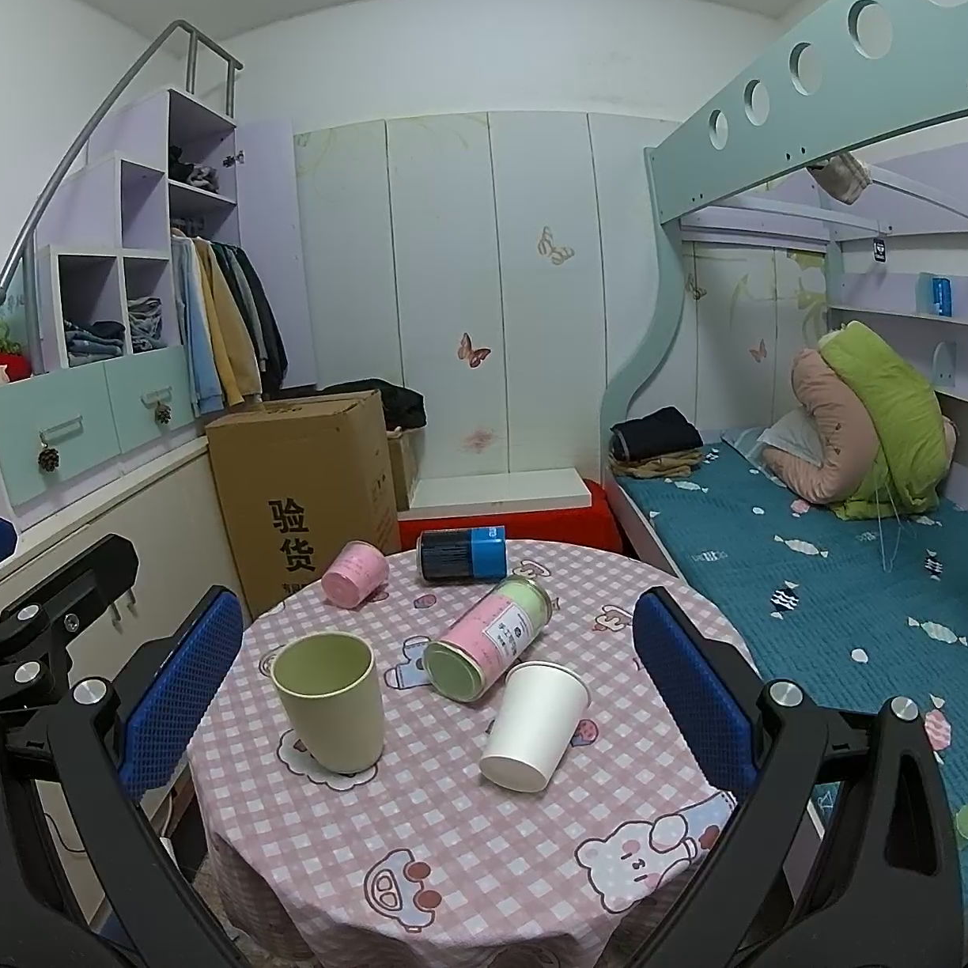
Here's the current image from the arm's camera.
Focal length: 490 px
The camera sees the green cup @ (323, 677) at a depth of 14.3 in.
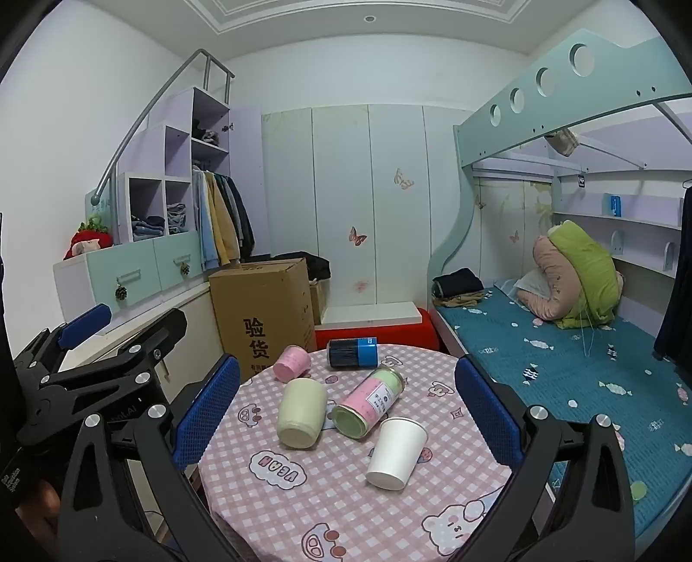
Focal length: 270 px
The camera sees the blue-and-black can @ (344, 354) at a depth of 22.4 in.
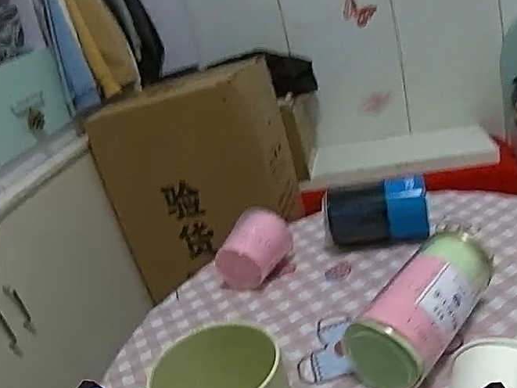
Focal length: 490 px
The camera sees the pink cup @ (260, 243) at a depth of 19.6 in.
